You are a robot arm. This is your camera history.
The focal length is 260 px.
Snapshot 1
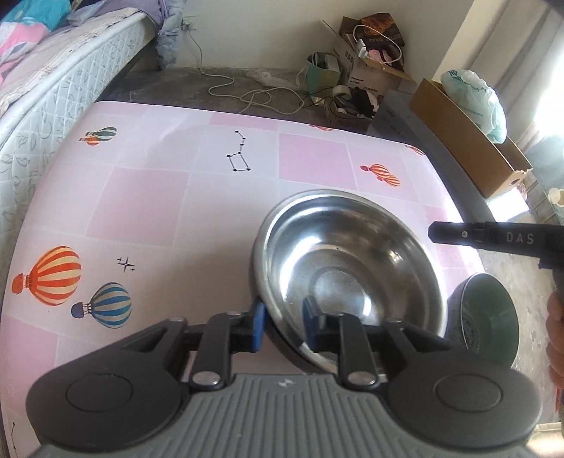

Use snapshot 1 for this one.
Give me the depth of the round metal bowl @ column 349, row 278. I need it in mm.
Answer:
201
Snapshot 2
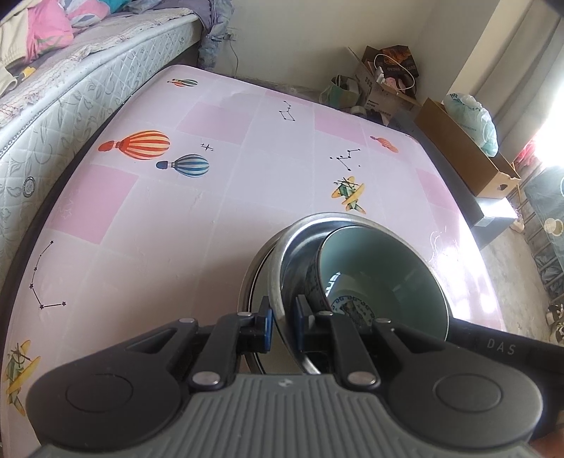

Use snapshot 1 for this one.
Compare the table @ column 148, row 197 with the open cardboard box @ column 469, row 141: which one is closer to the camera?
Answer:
table
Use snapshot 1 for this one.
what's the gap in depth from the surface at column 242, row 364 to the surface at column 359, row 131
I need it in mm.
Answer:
948
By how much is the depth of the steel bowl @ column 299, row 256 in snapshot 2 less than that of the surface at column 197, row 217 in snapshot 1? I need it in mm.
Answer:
84
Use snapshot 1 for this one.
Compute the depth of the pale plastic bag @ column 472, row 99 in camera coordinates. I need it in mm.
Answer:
536
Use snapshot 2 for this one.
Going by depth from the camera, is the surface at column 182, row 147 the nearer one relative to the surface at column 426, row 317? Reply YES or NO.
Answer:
NO
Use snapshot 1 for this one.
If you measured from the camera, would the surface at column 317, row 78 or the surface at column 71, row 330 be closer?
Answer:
surface at column 71, row 330
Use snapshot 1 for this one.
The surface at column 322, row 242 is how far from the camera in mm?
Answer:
206
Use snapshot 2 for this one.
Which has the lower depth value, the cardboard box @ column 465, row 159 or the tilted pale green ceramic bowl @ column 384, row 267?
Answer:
tilted pale green ceramic bowl
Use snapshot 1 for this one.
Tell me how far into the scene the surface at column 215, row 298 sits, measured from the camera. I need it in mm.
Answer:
215
